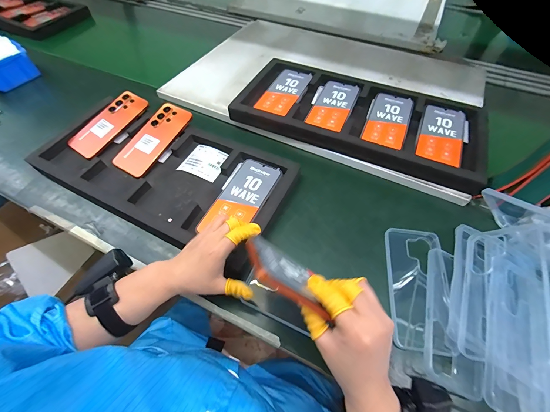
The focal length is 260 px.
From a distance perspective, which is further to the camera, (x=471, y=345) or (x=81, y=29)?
(x=81, y=29)

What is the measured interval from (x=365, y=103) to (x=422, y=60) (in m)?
0.28

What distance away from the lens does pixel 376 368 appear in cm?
22.5

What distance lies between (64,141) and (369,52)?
2.612ft

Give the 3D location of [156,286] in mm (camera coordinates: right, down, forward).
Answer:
(-144, 99, 316)

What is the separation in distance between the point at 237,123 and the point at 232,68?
0.21 m

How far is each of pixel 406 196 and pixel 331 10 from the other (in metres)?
0.76

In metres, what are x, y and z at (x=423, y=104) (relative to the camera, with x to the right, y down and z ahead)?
(0.310, -0.212, 0.539)

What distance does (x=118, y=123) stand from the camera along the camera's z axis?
545 millimetres

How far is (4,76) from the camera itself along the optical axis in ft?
2.11

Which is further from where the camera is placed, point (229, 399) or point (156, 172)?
point (156, 172)

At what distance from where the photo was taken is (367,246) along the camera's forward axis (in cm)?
41.7

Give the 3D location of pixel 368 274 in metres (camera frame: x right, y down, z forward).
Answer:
(0.142, 0.104, 0.394)

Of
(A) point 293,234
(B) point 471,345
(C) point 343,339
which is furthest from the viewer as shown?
(A) point 293,234

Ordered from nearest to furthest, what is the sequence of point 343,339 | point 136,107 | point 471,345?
point 343,339 → point 471,345 → point 136,107

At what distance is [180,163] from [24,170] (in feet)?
1.11

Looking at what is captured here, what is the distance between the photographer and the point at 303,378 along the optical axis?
48.9cm

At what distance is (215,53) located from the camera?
0.73 meters

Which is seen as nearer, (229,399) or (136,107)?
(229,399)

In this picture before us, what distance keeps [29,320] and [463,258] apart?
0.55 m

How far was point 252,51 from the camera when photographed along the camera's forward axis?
719 mm

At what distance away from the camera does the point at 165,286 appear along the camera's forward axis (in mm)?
318

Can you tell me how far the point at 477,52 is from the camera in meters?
0.99
